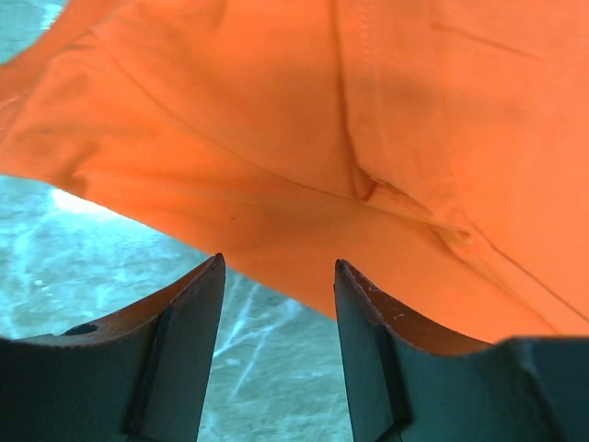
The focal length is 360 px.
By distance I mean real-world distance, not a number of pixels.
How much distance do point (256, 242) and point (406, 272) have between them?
100mm

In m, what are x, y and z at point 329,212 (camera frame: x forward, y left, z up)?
(0.208, -0.021, 0.006)

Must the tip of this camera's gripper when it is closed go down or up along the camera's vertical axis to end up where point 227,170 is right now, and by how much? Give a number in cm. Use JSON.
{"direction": "up", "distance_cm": 4.5}

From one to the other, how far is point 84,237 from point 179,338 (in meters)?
0.126

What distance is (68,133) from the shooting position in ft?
0.543

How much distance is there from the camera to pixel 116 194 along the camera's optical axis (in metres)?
0.181

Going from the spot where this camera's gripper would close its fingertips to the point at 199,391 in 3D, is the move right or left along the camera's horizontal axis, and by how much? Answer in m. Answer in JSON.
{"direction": "left", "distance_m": 0.024}

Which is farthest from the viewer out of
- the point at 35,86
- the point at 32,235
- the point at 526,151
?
the point at 526,151

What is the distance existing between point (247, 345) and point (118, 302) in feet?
0.269

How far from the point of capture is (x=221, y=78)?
0.172 meters

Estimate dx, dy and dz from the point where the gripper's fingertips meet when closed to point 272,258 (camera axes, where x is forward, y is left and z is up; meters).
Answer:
(0.062, 0.006, -0.003)

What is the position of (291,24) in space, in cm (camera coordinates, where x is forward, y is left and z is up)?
(17.0, 0.1, 9.4)

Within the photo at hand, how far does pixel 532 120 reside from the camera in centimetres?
21.2

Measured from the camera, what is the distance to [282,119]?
184 mm

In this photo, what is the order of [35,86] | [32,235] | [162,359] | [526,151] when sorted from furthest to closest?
1. [526,151]
2. [32,235]
3. [35,86]
4. [162,359]

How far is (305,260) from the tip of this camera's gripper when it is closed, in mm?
67

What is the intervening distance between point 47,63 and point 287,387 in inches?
9.07

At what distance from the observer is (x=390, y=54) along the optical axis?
18.3cm

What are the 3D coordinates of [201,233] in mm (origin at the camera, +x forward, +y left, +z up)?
(197, 50, -5)

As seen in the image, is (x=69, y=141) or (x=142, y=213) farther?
(x=142, y=213)

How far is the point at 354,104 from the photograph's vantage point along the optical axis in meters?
0.187

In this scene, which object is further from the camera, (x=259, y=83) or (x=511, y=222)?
(x=511, y=222)

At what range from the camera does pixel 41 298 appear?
0.194 metres

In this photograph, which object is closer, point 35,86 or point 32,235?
point 35,86

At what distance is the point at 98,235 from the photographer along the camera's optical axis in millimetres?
189

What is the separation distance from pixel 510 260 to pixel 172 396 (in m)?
0.241

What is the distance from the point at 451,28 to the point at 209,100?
0.130 m
